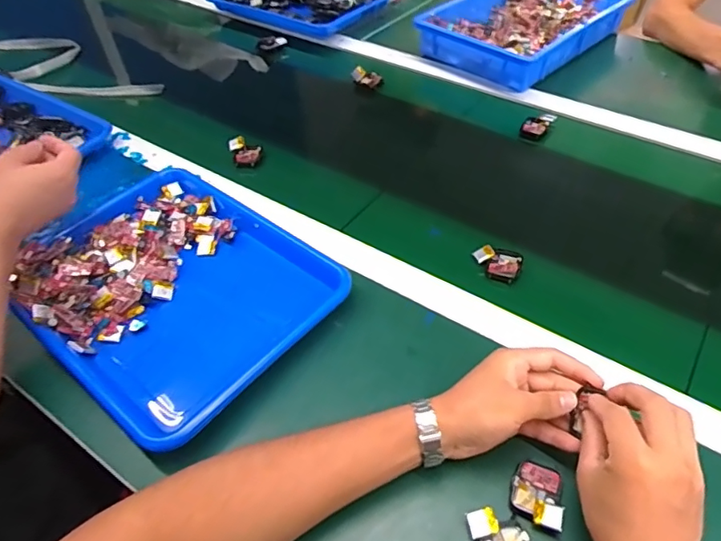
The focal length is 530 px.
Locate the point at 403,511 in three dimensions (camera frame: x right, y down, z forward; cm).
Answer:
(3.5, 19.5, 42.4)

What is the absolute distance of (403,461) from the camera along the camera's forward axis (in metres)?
0.407

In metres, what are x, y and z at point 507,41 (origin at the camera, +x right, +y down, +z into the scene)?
(0.247, -0.383, 0.864)

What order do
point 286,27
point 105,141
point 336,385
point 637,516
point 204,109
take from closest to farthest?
1. point 637,516
2. point 336,385
3. point 105,141
4. point 286,27
5. point 204,109

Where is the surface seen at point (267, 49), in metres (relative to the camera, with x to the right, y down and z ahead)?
(-0.167, -0.403, 0.975)

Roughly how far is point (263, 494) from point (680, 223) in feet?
3.644

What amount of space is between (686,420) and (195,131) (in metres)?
1.279

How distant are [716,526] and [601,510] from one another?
0.445 ft

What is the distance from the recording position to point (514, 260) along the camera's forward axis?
574mm

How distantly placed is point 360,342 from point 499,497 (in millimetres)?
197

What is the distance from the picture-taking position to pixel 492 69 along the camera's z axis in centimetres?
84.7

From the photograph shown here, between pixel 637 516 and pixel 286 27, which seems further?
pixel 286 27

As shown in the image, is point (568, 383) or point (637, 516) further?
point (568, 383)

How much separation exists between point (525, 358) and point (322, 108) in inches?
58.87

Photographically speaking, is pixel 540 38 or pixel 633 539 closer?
pixel 633 539

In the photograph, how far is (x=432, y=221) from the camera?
1.958ft

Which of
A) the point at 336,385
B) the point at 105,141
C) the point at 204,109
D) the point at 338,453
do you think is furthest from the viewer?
the point at 204,109

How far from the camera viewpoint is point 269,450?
1.310ft

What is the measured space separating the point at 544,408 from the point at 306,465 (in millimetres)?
188

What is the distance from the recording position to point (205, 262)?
612 millimetres

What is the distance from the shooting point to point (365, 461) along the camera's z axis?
0.398 m

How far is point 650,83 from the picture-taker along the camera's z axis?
33.50 inches

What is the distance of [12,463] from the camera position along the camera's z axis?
0.642 metres
